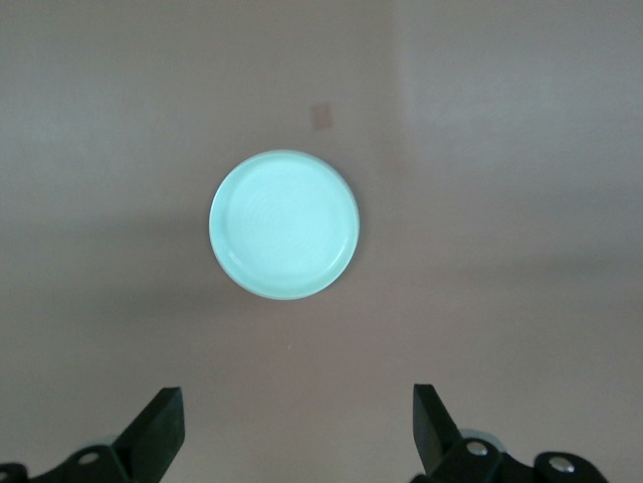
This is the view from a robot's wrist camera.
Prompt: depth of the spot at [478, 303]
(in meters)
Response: About 0.525 meters from the camera.

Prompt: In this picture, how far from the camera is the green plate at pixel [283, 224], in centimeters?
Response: Maybe 49.8 centimeters.

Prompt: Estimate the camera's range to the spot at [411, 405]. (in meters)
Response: Maybe 0.557 meters.

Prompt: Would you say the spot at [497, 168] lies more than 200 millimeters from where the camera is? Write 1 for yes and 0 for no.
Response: 1

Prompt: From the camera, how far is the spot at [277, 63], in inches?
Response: 18.0 inches.

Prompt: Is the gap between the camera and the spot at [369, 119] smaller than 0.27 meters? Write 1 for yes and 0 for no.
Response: 0

